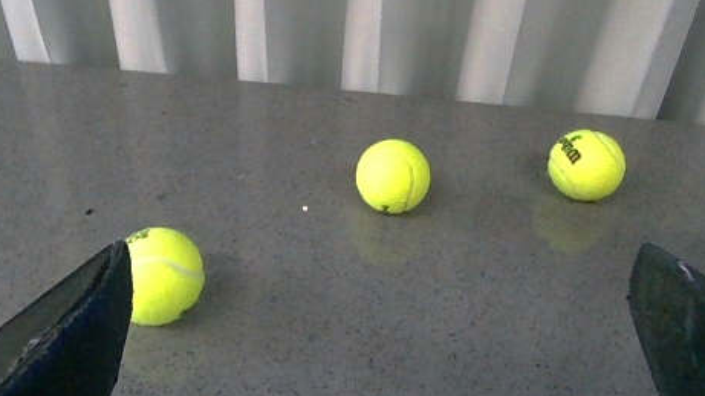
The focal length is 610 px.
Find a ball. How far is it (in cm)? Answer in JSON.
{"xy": [393, 168], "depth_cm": 52.8}
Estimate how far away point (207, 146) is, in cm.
64.2
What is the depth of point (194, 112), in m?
0.703
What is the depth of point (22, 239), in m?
0.499
